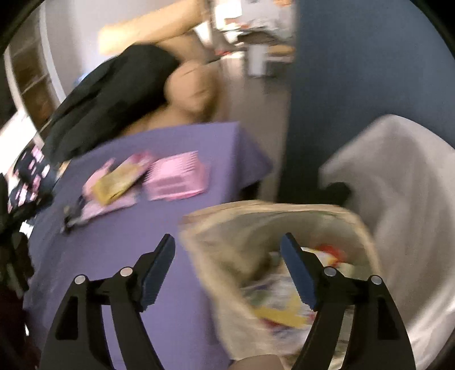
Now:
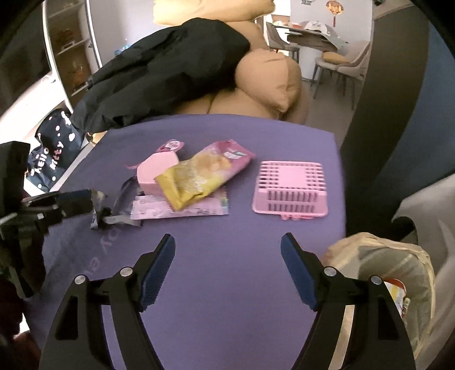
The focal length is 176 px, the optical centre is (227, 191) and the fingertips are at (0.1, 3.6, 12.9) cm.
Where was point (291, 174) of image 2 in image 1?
[170, 165]
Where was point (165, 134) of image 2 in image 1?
[108, 155]
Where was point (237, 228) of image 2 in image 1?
[142, 214]
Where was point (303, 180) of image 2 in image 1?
[177, 168]
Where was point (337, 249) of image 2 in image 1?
[199, 216]
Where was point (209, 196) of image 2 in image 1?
[125, 194]
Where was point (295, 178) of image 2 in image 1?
[172, 168]
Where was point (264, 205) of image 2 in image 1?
[154, 192]
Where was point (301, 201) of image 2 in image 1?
[176, 184]
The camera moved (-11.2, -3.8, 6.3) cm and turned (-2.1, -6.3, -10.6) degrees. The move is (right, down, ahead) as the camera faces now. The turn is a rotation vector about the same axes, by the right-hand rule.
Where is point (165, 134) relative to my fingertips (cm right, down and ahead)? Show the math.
Match in image 1: (108, 155)
Lens distortion: too large to triangulate
Depth by eye ≈ 31.6 cm
Right of the camera ≈ -12.2 cm
Down from the camera ≈ -11.2 cm
From the fingertips = (right, down, depth) − fingertips = (-12.2, -11.2, 31.6) − (0.1, 3.6, 12.9) = (-12.3, -14.8, 18.7) cm
Between the fingers? no
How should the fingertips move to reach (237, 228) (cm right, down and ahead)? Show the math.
Match in image 1: (142, 214)
Lens distortion: too large to triangulate
Depth by eye ≈ 18.2 cm
Right of the camera = (x − centre x) × depth ÷ focal length = (237 − 227) × 18.2 ÷ 176 = 1.0 cm
Down from the camera = (y − centre y) × depth ÷ focal length = (228 − 191) × 18.2 ÷ 176 = 3.8 cm
From the fingertips = (right, down, depth) − fingertips = (1.0, 3.8, 18.2) − (0.1, 3.6, 12.9) = (0.9, 0.2, 5.3) cm
Between the fingers? no
